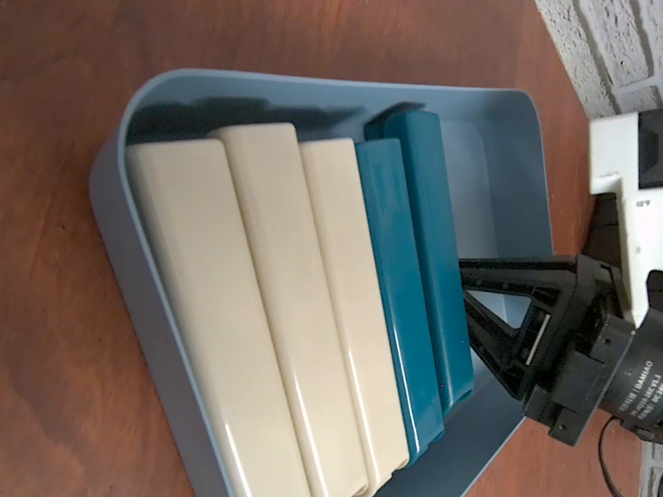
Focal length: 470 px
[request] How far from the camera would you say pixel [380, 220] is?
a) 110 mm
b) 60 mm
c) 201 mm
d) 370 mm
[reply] c) 201 mm
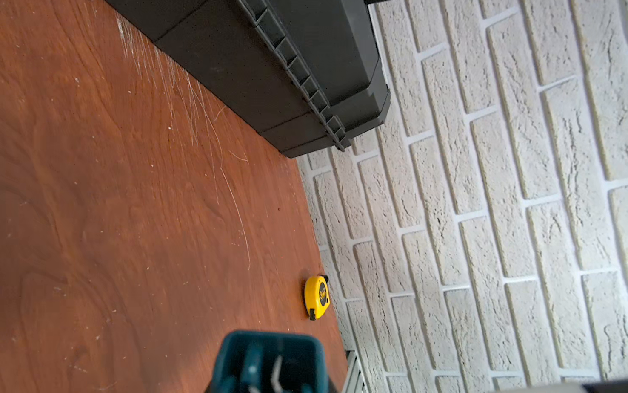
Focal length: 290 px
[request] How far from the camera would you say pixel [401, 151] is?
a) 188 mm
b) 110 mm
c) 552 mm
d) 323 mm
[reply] c) 552 mm
